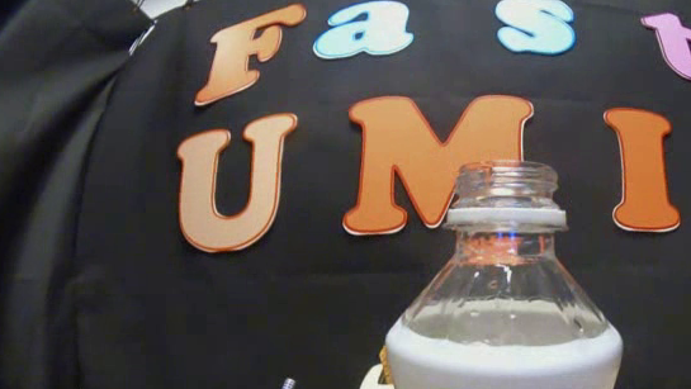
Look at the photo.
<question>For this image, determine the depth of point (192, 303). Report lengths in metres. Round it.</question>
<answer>0.77</answer>
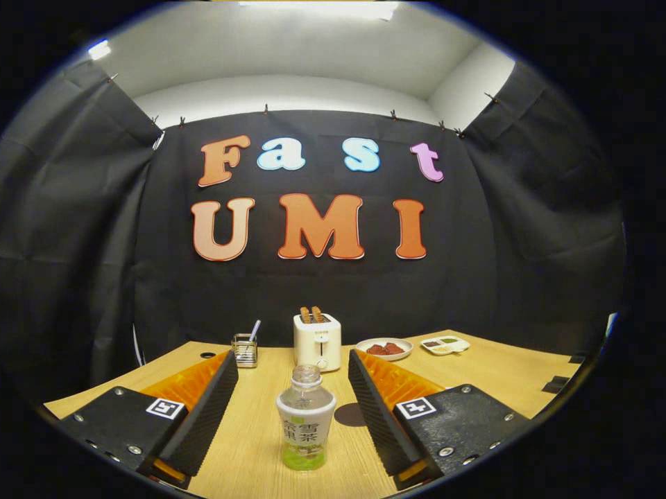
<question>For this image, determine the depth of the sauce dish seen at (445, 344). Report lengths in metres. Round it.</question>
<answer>0.65</answer>
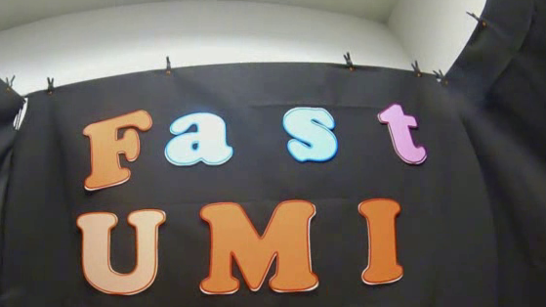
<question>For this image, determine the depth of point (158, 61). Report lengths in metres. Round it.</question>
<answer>1.42</answer>
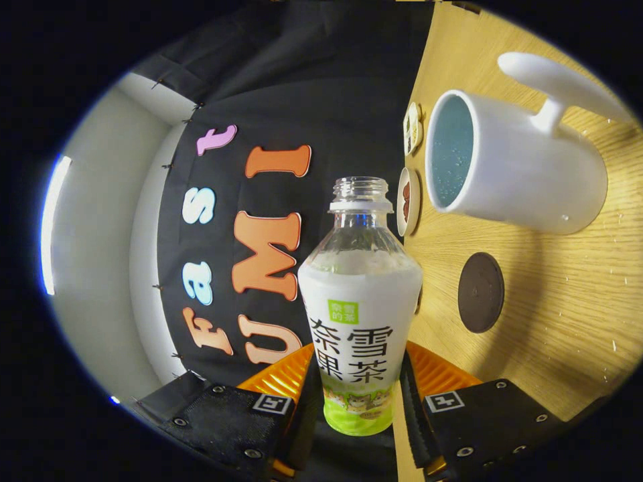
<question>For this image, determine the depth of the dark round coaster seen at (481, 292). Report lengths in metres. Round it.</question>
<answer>0.20</answer>
